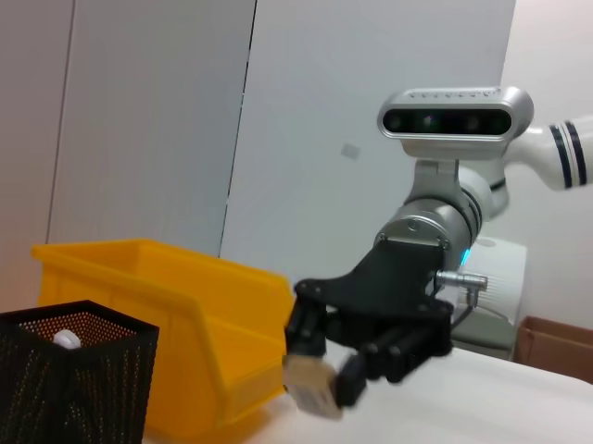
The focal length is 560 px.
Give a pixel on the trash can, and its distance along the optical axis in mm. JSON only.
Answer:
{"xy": [185, 314], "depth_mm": 427}

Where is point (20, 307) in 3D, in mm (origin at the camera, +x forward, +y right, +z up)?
(583, -276, -85)

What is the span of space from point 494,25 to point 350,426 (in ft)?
2.073

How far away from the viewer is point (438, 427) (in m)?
0.551

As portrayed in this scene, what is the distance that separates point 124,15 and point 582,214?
2.554 meters

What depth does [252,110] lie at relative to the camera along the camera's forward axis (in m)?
0.960

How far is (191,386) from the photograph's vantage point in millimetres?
428

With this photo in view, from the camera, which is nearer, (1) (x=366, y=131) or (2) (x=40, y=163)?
(2) (x=40, y=163)

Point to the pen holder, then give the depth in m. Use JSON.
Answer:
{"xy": [74, 388], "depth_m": 0.321}

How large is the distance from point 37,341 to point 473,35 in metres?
0.762

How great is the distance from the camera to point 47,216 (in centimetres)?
59.3

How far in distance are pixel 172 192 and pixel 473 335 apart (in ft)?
6.865

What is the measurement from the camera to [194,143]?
2.771ft

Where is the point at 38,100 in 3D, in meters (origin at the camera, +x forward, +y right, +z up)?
(0.552, -0.244, 0.121)

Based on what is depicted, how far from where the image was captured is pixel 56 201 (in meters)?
0.602

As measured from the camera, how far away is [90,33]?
23.62 inches

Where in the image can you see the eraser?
(309,389)

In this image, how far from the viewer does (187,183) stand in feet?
2.782

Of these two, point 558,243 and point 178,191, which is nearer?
point 178,191

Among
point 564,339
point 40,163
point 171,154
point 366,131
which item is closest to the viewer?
point 40,163
